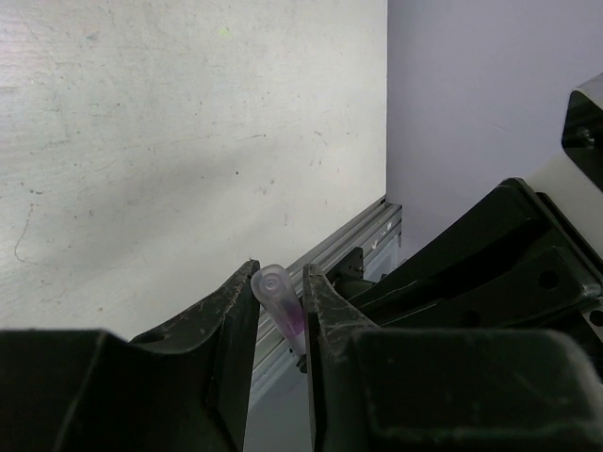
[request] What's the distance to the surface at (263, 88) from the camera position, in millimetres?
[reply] 352 millimetres
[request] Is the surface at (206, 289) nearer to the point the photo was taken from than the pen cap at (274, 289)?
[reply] No
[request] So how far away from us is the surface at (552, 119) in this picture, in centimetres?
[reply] 55.6 centimetres
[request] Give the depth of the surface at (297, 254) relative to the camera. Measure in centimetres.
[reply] 45.1 centimetres
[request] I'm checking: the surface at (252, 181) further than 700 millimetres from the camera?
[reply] No
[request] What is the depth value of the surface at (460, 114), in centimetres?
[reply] 61.9 centimetres
